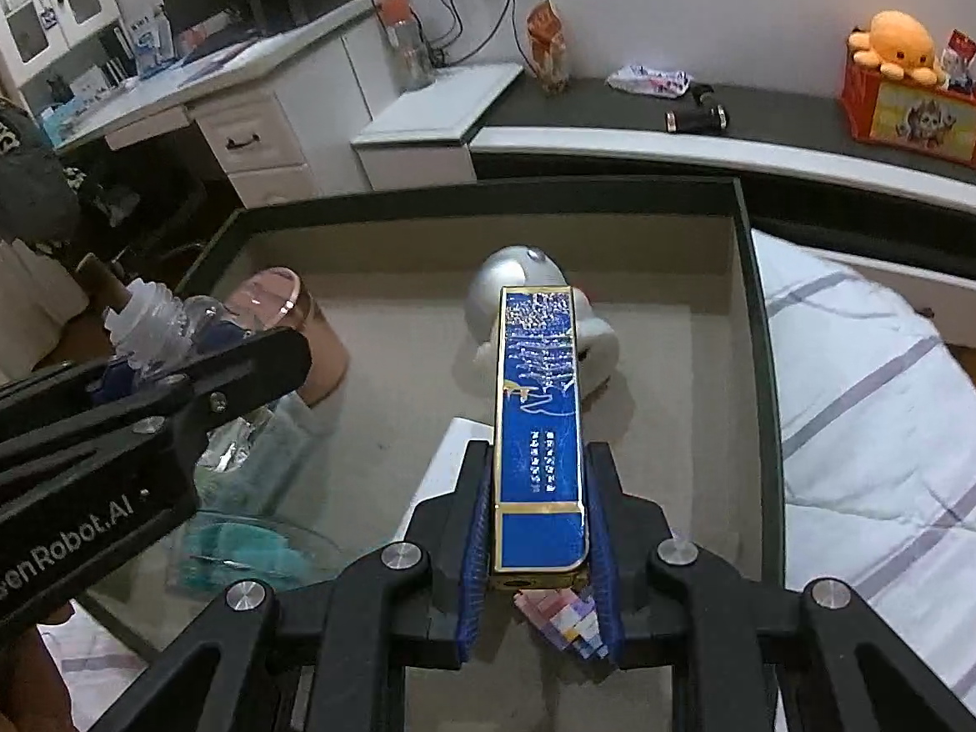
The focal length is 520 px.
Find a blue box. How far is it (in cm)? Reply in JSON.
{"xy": [541, 539], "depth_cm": 9.3}
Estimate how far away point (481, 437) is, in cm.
15.8
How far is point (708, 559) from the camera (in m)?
0.073
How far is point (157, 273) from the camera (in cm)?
168.3
